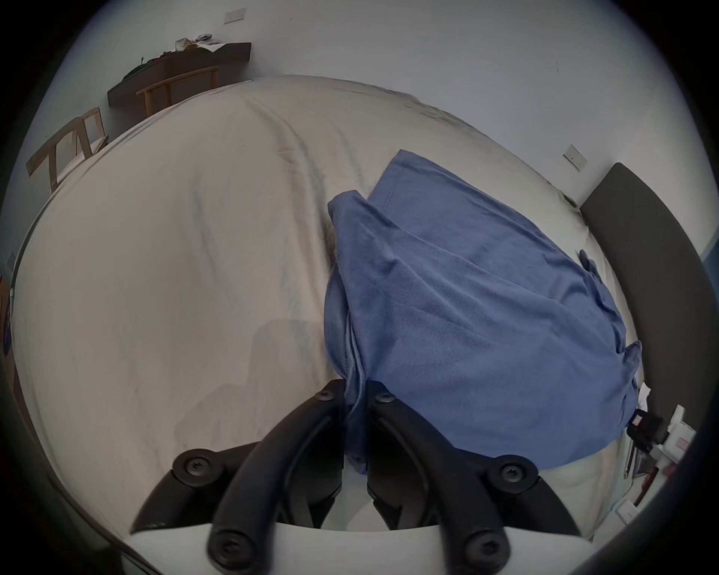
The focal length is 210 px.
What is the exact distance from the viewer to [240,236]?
14.1cm

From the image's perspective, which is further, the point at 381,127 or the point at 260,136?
the point at 381,127

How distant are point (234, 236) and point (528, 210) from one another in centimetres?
51.0

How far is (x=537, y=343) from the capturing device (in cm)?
15.2

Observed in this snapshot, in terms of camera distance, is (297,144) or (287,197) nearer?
(287,197)

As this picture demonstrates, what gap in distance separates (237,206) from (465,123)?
115.3 centimetres

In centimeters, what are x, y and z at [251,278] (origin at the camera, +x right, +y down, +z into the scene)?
(-7.1, -0.7, 12.7)

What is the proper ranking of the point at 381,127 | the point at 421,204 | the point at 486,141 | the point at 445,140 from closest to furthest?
the point at 421,204 → the point at 381,127 → the point at 445,140 → the point at 486,141

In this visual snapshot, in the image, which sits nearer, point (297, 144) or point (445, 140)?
point (297, 144)

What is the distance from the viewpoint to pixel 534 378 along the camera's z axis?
0.135 metres

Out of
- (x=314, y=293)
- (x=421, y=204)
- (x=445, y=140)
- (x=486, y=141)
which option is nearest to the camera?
(x=314, y=293)

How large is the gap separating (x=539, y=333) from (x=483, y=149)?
2.210ft

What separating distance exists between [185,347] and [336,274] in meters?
0.108

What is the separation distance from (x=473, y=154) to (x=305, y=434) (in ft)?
2.061

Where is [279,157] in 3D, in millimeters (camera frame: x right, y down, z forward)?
(-92, -152, 206)

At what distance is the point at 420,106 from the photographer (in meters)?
0.665

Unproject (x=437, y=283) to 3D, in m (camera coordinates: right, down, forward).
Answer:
(0.059, -0.004, 0.154)

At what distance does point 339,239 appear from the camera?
0.145m

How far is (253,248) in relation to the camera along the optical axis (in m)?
0.138

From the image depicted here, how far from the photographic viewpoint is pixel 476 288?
163 mm

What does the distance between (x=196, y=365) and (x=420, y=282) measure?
0.154 metres

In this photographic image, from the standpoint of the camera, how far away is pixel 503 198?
31.4 centimetres

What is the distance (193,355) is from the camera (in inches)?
3.72
